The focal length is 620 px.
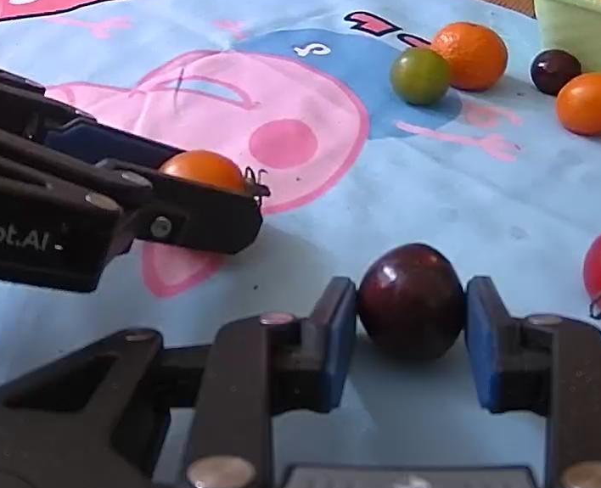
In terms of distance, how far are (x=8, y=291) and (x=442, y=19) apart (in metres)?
0.31

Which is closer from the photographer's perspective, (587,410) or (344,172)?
(587,410)

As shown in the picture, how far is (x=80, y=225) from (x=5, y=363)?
6.7 cm

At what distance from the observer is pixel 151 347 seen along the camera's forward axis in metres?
0.09

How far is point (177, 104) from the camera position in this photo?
0.27 meters

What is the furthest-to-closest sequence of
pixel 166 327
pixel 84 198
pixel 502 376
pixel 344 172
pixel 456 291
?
pixel 344 172
pixel 166 327
pixel 456 291
pixel 84 198
pixel 502 376

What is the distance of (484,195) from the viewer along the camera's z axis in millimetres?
221

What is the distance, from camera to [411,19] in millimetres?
374

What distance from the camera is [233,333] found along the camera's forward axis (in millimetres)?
98

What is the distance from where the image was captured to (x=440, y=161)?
23.9 cm

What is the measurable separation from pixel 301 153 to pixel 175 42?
0.13m

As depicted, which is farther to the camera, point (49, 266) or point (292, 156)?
point (292, 156)

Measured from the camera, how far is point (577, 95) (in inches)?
9.95

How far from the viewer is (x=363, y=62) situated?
1.024 feet

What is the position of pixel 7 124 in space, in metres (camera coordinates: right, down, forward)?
(-0.090, -0.032, 0.175)

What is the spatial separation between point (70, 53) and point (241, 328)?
0.27 m

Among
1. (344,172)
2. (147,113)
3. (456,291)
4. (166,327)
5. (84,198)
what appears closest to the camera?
(84,198)

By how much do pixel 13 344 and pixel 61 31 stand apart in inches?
9.18

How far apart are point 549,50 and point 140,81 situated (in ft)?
0.68

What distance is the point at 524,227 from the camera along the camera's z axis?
0.21m

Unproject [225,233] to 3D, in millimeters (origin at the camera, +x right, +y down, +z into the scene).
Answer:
(-21, -3, 175)

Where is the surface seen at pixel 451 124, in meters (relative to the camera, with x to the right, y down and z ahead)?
(0.065, -0.051, 0.264)
